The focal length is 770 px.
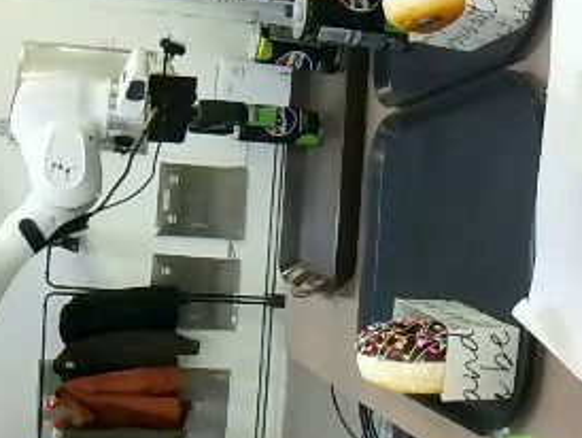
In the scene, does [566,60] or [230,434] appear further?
[230,434]

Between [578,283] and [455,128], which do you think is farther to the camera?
[455,128]

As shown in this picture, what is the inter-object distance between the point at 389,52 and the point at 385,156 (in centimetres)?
11.3

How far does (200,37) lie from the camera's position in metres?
4.25

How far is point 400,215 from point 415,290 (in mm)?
81

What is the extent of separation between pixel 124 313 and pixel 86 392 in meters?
0.46

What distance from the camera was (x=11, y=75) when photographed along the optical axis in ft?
13.17

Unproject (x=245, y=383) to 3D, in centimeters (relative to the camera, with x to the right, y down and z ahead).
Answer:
(-25.3, 92.1, 423.1)

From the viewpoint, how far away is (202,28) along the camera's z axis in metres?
4.25

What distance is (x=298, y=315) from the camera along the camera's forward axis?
3.627 ft

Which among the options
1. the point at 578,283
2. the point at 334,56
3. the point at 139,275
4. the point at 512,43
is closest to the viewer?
the point at 578,283

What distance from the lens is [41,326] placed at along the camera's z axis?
4.06 m

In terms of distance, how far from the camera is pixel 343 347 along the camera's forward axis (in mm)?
897

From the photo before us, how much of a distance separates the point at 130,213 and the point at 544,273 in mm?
3822

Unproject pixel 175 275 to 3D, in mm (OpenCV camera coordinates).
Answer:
(-627, 304, 4128)

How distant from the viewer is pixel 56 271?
13.214 feet

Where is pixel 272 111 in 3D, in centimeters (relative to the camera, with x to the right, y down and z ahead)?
(-2.4, -14.3, 101.5)

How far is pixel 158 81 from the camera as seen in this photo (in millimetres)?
962

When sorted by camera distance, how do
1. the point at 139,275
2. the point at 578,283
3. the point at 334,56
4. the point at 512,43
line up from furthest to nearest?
the point at 139,275 > the point at 334,56 > the point at 512,43 > the point at 578,283

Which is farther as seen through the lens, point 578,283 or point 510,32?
point 510,32

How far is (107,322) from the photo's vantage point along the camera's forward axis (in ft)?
12.73

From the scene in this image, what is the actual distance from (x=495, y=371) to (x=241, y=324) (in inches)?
147.82

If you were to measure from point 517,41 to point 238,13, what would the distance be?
390.8 centimetres
